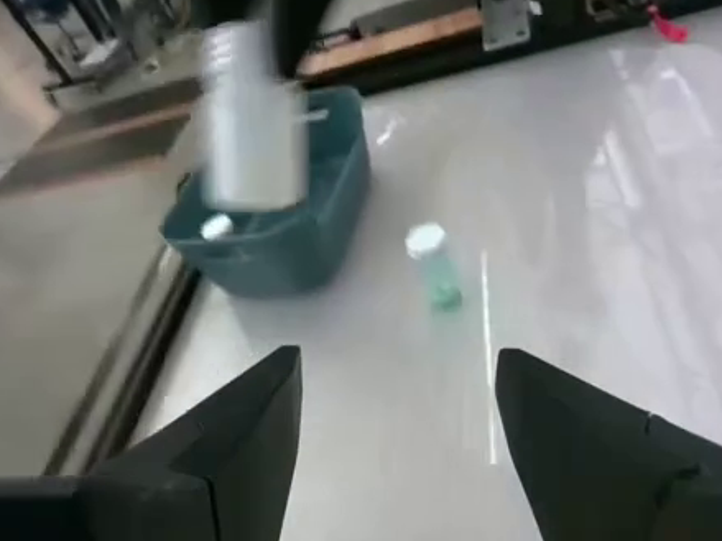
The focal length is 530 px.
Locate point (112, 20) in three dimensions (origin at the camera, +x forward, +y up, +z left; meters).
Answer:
(3.727, 1.766, 1.756)

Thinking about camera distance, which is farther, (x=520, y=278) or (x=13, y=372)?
(x=13, y=372)

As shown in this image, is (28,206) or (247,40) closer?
(247,40)

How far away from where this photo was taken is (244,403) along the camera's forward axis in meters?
0.078

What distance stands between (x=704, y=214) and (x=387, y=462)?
27.0cm

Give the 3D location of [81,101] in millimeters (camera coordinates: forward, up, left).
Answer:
(3848, 1237, 2044)

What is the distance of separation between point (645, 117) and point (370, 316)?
0.287 meters

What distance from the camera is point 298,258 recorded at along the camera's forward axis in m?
0.410

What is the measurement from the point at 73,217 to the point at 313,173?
2.557 metres

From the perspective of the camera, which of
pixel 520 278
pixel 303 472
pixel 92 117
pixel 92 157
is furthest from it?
pixel 92 117

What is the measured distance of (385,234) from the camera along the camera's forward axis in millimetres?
461

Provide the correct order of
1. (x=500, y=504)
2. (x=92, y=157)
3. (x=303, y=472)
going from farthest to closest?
(x=92, y=157) > (x=303, y=472) > (x=500, y=504)

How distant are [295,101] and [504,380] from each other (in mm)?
123

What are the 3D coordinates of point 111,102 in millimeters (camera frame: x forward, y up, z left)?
(3637, 1156, 1724)

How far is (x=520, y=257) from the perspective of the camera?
392 mm

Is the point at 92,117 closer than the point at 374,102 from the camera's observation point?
No

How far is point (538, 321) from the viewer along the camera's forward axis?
0.349 meters

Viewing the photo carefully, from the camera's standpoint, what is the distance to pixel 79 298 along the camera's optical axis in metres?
2.165

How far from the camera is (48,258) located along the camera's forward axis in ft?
8.169

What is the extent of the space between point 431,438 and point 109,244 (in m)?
2.374

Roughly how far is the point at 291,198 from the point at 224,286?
11.22 inches

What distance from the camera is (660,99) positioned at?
0.459 meters

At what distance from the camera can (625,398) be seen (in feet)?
0.970
